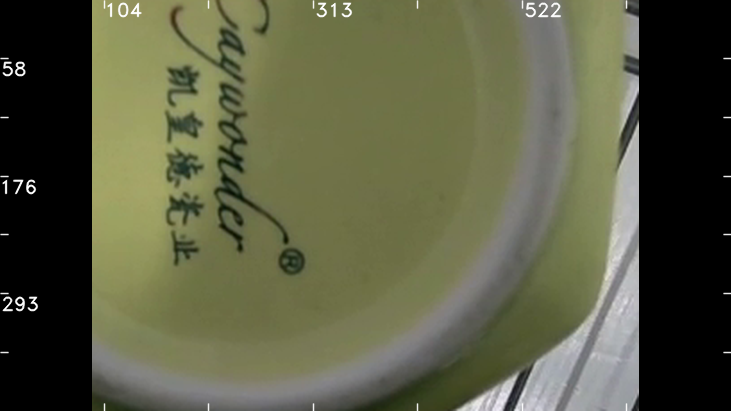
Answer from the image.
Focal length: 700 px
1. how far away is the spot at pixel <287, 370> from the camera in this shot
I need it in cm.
The spot at pixel <287, 370> sits about 6.6 cm away.
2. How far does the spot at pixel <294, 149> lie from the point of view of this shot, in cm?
Its depth is about 6.9 cm.
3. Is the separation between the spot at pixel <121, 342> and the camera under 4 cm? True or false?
False.
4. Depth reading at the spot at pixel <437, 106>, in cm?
Somewhere near 7.1 cm.
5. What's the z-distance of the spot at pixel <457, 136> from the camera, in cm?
Estimated at 7.1 cm.
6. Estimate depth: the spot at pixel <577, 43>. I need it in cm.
That's 7.3 cm.
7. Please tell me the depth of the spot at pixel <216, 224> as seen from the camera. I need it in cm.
Roughly 6.8 cm from the viewpoint.
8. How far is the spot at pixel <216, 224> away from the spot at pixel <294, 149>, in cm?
I'd say 1.1 cm.
